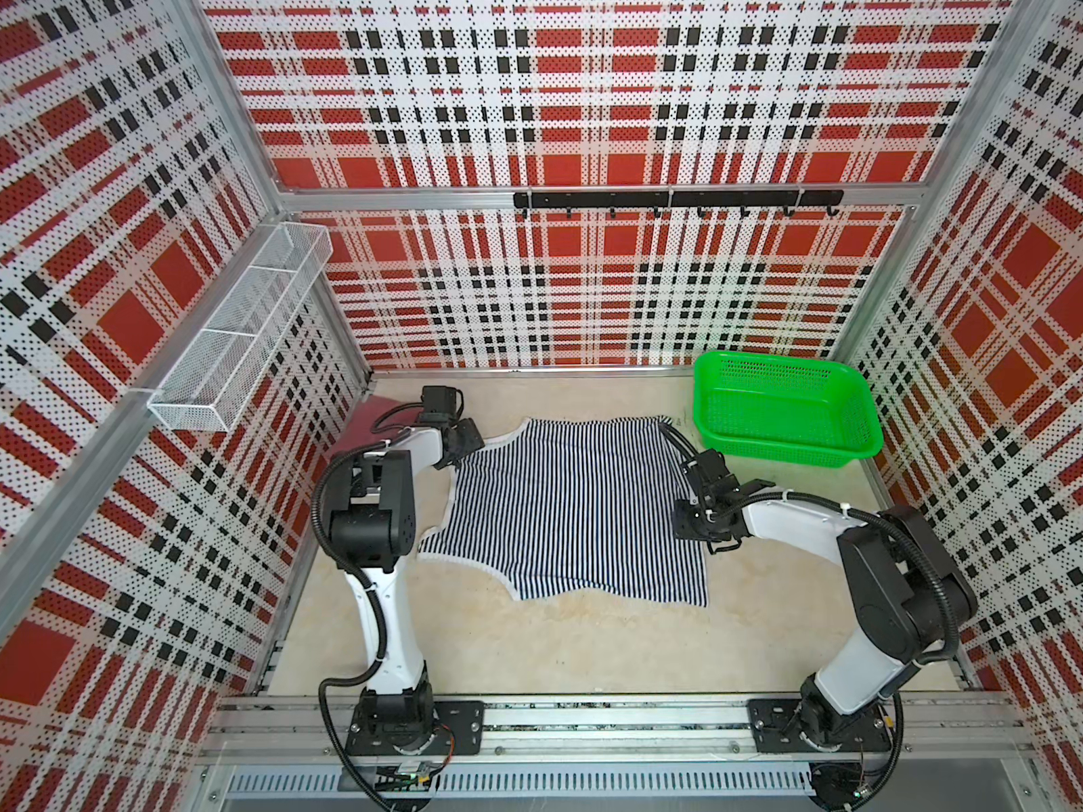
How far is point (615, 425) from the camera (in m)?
1.118
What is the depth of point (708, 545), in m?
0.823
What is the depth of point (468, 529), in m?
0.960
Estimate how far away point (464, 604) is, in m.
0.875
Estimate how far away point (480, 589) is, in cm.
89.0
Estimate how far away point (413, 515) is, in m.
0.626
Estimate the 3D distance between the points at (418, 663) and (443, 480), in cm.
42.1
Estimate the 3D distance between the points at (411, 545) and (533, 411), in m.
0.562
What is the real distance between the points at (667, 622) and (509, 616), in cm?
27.5
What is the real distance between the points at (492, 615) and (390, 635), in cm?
27.4
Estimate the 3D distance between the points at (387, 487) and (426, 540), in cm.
38.0
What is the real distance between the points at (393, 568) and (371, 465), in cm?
12.9
